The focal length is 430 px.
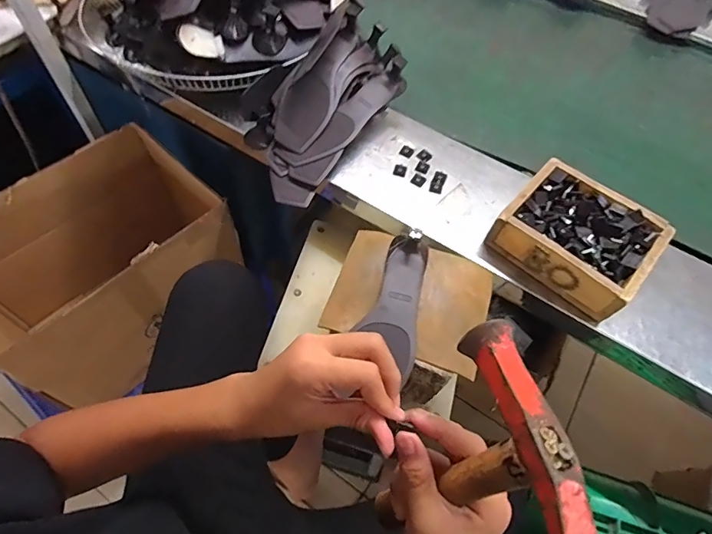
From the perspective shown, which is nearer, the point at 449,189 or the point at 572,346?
the point at 449,189

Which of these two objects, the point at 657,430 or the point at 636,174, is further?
the point at 657,430

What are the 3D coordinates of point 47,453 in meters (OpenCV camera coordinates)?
(-0.263, 0.159, 0.355)

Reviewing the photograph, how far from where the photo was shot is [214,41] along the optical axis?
629mm

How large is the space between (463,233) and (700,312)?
32.2cm

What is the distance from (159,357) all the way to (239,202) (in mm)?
614

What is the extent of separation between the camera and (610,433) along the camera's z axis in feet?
5.082

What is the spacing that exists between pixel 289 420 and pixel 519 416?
0.516 ft

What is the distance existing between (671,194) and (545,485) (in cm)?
66.6

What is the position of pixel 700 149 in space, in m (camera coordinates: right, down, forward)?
(0.581, -0.198, 0.765)

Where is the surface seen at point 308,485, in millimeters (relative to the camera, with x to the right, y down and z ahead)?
(-91, 407, 804)

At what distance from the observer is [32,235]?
2.816 ft

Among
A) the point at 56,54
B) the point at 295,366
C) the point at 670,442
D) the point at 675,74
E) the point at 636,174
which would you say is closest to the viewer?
the point at 295,366

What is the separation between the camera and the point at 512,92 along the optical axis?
0.816 metres

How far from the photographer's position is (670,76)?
882mm

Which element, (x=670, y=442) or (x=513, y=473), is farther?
(x=670, y=442)

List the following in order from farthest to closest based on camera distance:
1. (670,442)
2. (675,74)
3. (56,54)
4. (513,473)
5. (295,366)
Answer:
(670,442)
(675,74)
(56,54)
(295,366)
(513,473)

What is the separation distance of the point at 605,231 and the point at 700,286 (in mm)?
158

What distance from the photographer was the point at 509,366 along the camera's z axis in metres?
0.260

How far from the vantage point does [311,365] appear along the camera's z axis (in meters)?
0.290

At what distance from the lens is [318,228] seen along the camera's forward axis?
29.43 inches

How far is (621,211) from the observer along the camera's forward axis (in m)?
0.591

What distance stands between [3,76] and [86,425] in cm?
78.4
